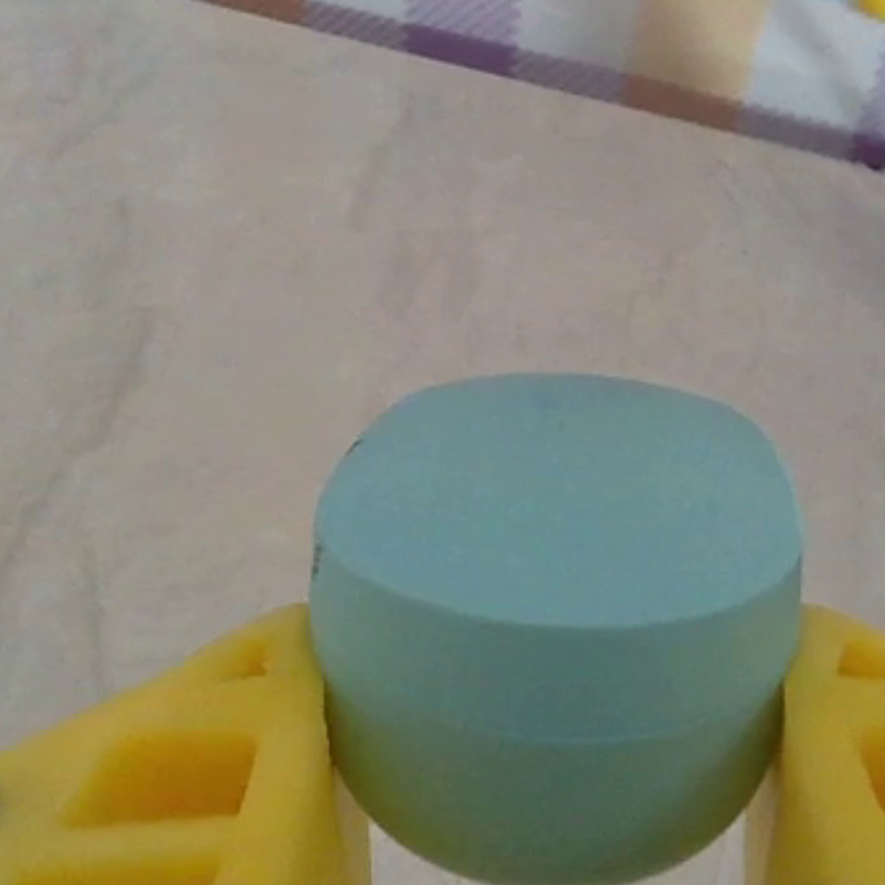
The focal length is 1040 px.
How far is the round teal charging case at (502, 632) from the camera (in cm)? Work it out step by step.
Real size: about 3.5 cm
Edges: (312, 632), (796, 632)
Size in the image = 796 - 312 = 484 px
Depth = focal length * real size / size in the image = 1040 * 3.5 / 484 = 7.5 cm
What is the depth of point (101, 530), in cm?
38.5
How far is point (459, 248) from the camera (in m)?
0.55
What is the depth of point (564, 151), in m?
0.65
